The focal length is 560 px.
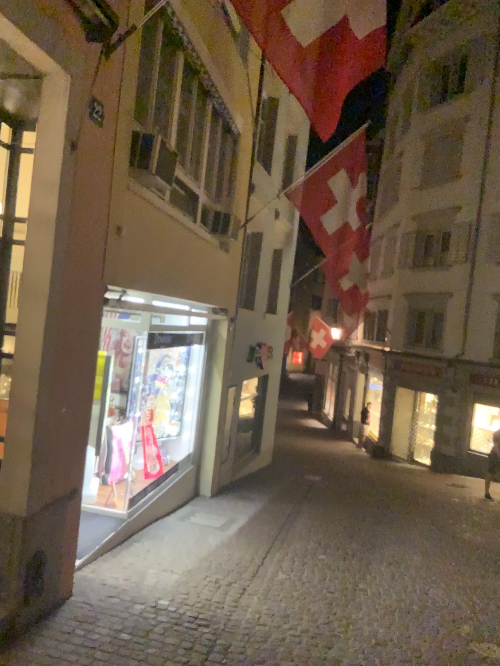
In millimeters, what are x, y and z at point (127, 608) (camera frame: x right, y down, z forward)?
(-875, 2041, 4027)

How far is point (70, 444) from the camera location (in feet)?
12.8

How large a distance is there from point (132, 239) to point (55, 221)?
1.27m

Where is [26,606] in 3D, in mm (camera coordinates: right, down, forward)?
(-1449, 1824, 3631)

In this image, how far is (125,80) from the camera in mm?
4191

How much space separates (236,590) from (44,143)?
374 centimetres

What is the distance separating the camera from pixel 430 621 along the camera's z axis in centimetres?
443

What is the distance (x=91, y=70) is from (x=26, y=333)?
176cm

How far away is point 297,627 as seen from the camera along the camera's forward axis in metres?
4.11

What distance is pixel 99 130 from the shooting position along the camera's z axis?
12.7 ft

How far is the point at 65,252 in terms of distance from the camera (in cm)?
361

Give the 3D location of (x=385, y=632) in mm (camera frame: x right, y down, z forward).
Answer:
(1019, 2292, 4176)

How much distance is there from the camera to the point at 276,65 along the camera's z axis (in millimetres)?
3639

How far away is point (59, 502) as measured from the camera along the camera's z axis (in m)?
3.88

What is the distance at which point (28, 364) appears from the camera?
3.56m
